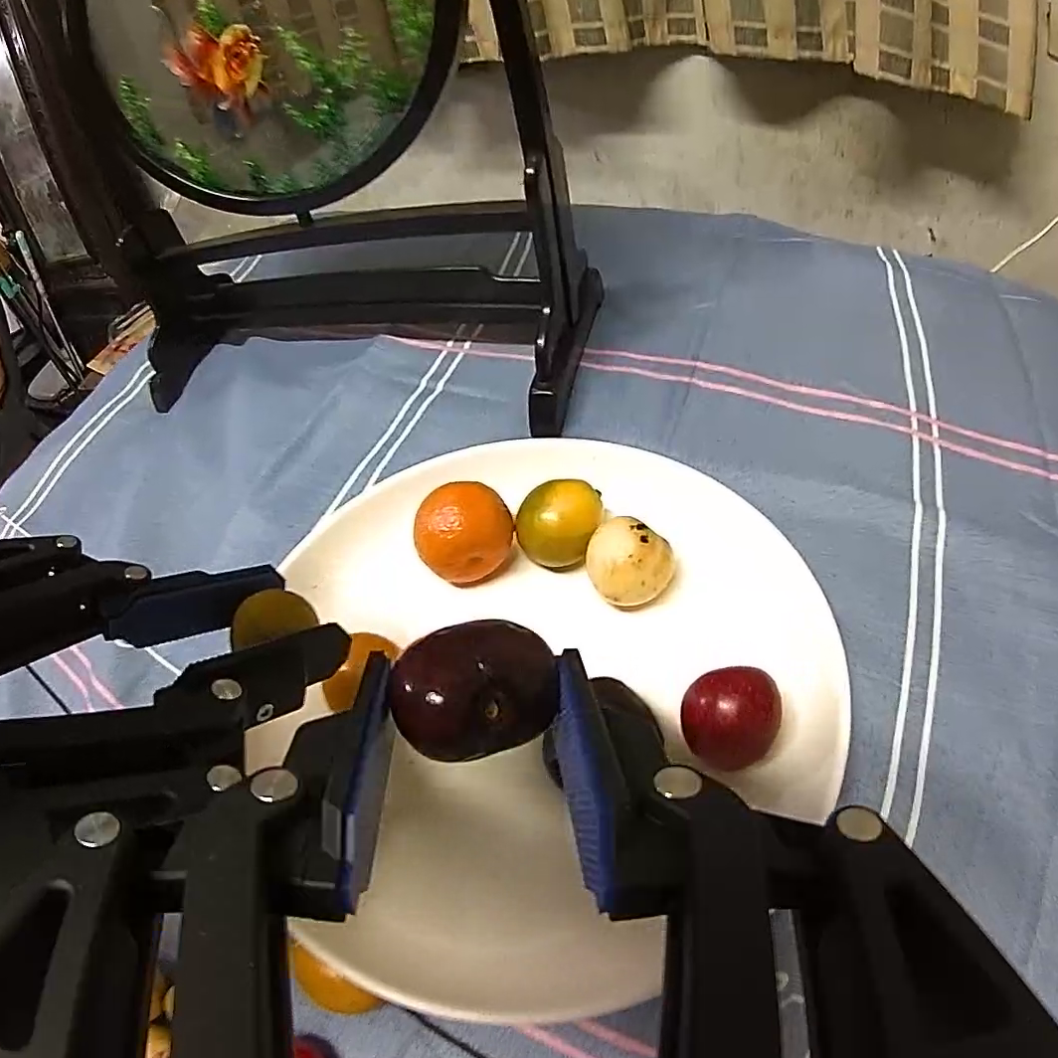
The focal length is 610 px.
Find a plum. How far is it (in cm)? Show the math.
Pixel: (472, 692)
Opposite edges: (456, 624), (490, 754)
Size in pixels = √((490 - 456)² + (754 - 624)²) = 134 px
Physical size ≈ 2.5 cm
Depth = focal length · physical size / size in pixels = 610 · 2.5 / 134 = 11.4 cm
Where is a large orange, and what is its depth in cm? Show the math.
Pixel: (461, 522)
Opposite edges: (431, 493), (497, 570)
Size in pixels = √((497 - 431)² + (570 - 493)²) = 101 px
Physical size ≈ 4.5 cm
Depth = focal length · physical size / size in pixels = 610 · 4.5 / 101 = 27.2 cm
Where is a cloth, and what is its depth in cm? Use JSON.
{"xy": [953, 441], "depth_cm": 25.6}
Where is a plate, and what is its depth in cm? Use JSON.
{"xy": [477, 922], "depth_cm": 18.9}
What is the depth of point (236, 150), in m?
0.335
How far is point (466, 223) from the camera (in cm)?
33.3
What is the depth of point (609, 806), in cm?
7.3
